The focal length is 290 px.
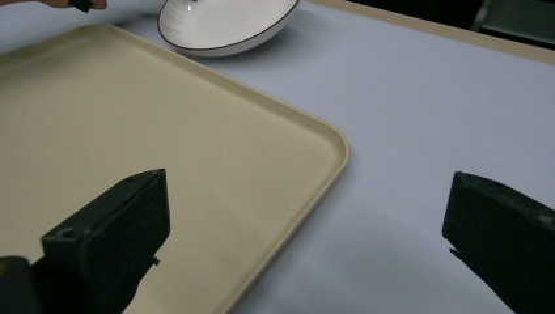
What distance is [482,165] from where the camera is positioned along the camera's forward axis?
0.726 feet

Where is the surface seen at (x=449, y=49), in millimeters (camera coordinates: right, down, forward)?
(208, -130, 341)

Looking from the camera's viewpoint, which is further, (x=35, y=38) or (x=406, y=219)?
(x=35, y=38)

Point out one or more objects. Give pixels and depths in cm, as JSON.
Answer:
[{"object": "tray", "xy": [132, 118], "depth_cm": 25.7}, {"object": "plate", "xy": [224, 20], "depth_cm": 38.1}]

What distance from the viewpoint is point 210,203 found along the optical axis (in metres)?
0.197

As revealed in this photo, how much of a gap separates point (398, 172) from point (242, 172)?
0.119m

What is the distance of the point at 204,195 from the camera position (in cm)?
20.1

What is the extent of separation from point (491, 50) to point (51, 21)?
0.587m

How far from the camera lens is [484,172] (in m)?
0.217

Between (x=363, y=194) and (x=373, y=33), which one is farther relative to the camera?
(x=373, y=33)

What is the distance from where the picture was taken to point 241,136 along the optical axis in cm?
23.8

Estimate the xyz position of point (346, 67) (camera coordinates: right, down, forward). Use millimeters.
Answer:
(77, -99, 315)

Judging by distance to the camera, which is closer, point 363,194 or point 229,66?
point 363,194

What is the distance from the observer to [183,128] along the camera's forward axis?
0.806ft

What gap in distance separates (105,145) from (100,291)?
0.208 m

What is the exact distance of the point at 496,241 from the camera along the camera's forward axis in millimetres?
72

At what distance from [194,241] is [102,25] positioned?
338 millimetres

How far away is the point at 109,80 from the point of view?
0.297 metres
